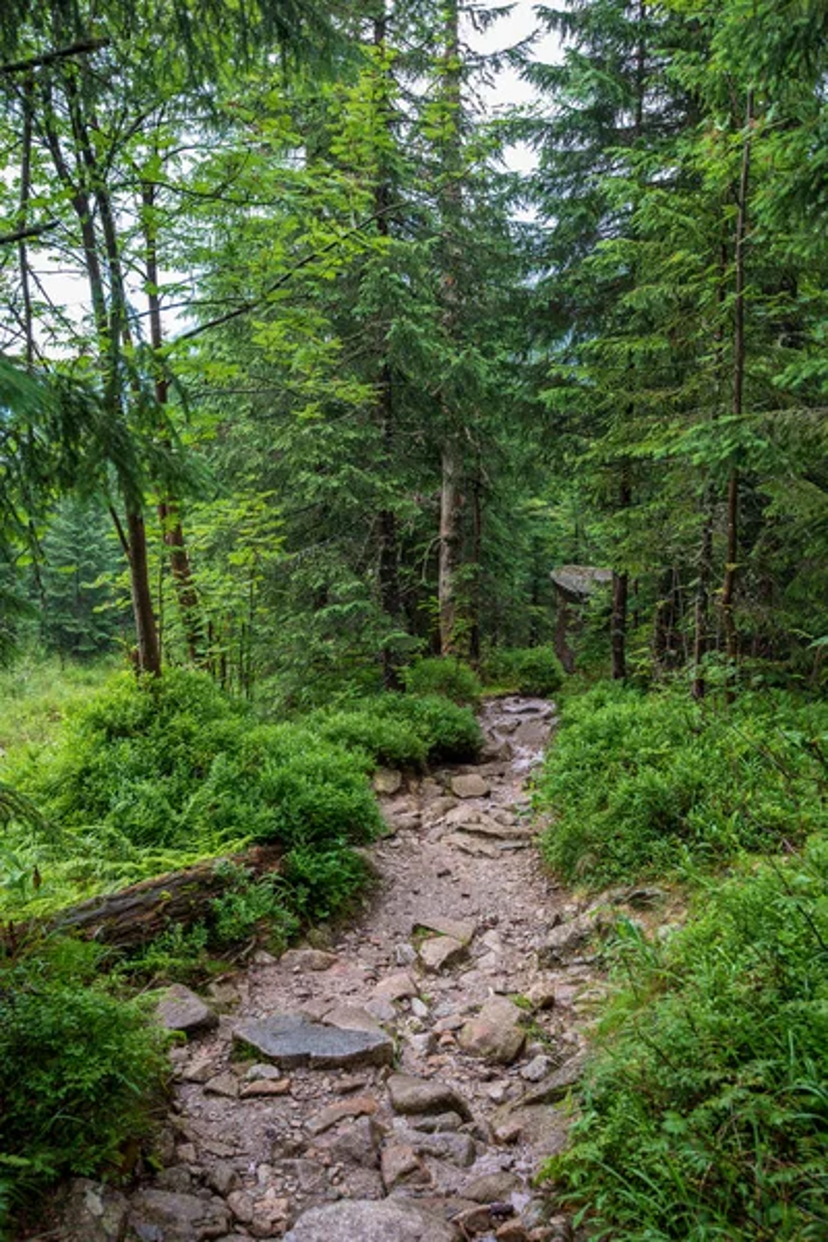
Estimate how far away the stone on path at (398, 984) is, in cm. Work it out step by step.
Opposite edges: (374, 995), (415, 981)
Actual size: about 31.0 cm
Size in pixels = sqrt((415 - 374)^2 + (995 - 981)^2) = 43 px
Focal length: about 700 px
Distance = focal length * actual size / size in pixels = 700 * 31.0 / 43 = 504.7 cm
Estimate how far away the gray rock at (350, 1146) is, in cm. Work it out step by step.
Opposite edges: (326, 1146), (381, 1146)
Actual size: about 26.1 cm
Size in pixels = 381 - 326 = 55 px
Distance = focal length * actual size / size in pixels = 700 * 26.1 / 55 = 332.2 cm
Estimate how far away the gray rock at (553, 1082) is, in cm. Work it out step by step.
Opposite edges: (522, 1104), (584, 1059)
Actual size: about 39.3 cm
Size in pixels = sqrt((584 - 522)^2 + (1104 - 1059)^2) = 77 px
Distance = focal length * actual size / size in pixels = 700 * 39.3 / 77 = 357.3 cm
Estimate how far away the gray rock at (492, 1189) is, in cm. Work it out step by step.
Opposite edges: (461, 1191), (517, 1183)
Actual size: about 24.7 cm
Size in pixels = sqrt((517 - 461)^2 + (1191 - 1183)^2) = 57 px
Distance = focal length * actual size / size in pixels = 700 * 24.7 / 57 = 303.3 cm
